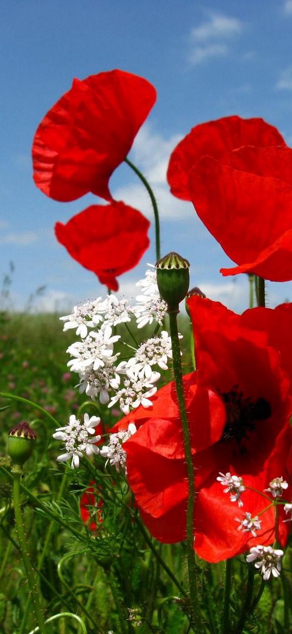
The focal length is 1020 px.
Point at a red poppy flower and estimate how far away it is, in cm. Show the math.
Position in the image: (89, 134)
Opposite edges: (45, 192), (135, 75)
Size in the image = √((135 - 45)² + (192 - 75)²) = 148 px
Physical size ≈ 6.1 cm
Depth = focal length × physical size / size in the image = 1020 × 6.1 / 148 = 42.0 cm
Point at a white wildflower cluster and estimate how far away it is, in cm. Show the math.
Position in the image: (103, 354)
Opposite edges: (111, 406), (150, 265)
Size in the image = √((150 - 111)² + (406 - 265)²) = 146 px
Physical size ≈ 4.4 cm
Depth = focal length × physical size / size in the image = 1020 × 4.4 / 146 = 30.7 cm
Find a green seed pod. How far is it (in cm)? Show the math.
Position in the image: (173, 279)
Opposite edges: (172, 251), (173, 312)
Size in the image = √((173 - 172)² + (312 - 251)²) = 61 px
Physical size ≈ 1.6 cm
Depth = focal length × physical size / size in the image = 1020 × 1.6 / 61 = 26.8 cm
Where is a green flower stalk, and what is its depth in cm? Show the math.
Position in the image: (172, 296)
Opposite edges: (172, 254), (197, 632)
Size in the image = √((197 - 172)² + (632 - 254)²) = 379 px
Physical size ≈ 9.7 cm
Depth = focal length × physical size / size in the image = 1020 × 9.7 / 379 = 26.1 cm
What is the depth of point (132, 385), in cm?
31.2
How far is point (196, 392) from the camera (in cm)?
28.4
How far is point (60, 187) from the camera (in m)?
0.43
